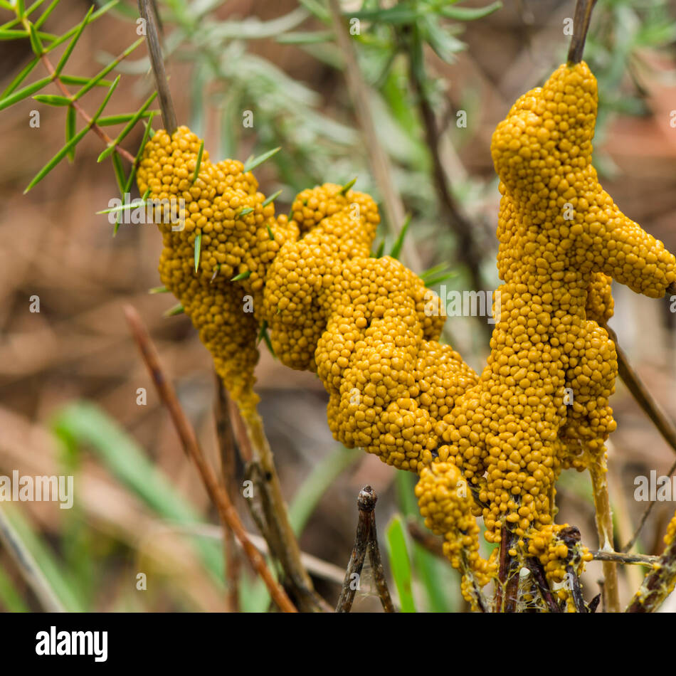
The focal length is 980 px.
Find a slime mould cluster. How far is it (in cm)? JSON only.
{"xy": [404, 329], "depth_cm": 9.4}
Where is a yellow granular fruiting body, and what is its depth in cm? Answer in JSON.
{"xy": [548, 311], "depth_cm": 9.1}
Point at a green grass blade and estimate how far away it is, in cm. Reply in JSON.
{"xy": [400, 562], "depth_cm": 11.0}
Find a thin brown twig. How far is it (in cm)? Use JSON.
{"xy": [199, 457], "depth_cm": 11.0}
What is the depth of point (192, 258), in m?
0.09
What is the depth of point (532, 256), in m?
0.09
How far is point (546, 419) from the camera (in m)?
0.09
